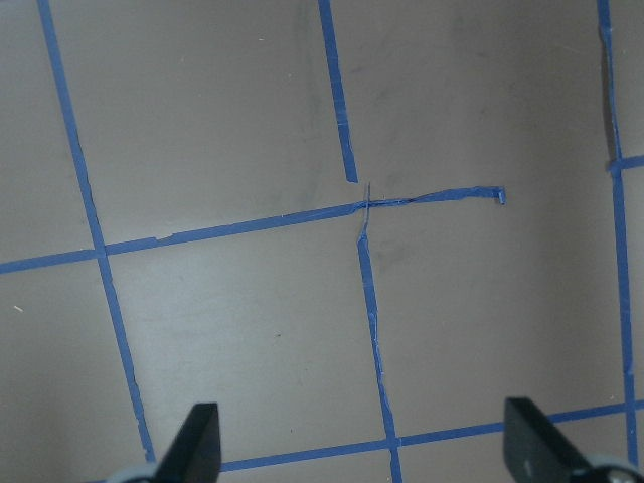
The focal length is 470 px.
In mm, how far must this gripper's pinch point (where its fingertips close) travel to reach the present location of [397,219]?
291

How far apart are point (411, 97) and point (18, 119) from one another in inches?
14.02

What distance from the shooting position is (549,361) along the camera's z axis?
0.456 metres

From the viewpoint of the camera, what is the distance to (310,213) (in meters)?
0.435

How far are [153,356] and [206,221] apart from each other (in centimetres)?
14.6

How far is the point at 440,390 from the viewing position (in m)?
0.462

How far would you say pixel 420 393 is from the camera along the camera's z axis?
463 millimetres

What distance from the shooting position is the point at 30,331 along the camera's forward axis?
0.456m

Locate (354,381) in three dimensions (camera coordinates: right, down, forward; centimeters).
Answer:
(3.1, 13.7, 46.1)

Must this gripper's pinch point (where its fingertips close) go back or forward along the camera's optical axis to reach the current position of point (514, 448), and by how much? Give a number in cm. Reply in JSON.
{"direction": "back", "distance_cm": 2.3}

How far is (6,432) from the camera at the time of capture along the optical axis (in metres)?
0.474

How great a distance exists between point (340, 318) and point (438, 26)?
0.912 feet

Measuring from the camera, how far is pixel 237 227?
438mm

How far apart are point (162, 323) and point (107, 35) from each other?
0.876 feet

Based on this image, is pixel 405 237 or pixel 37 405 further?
pixel 37 405

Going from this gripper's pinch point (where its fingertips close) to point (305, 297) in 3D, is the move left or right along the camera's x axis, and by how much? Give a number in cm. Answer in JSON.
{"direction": "left", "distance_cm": 2.9}

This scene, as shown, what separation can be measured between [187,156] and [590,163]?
0.367 m

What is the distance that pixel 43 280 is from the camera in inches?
17.63

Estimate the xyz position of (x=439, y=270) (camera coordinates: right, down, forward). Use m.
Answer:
(0.110, 0.026, 0.442)

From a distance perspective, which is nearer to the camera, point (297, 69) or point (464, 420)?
point (297, 69)

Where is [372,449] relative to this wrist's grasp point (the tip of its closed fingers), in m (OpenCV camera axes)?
(0.038, 0.151, 0.313)

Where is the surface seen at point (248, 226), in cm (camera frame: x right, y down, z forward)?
(-7.1, -1.5, 43.7)

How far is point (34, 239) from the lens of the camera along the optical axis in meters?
0.441

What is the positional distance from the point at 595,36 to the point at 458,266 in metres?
0.233

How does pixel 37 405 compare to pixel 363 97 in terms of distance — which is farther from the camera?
pixel 37 405
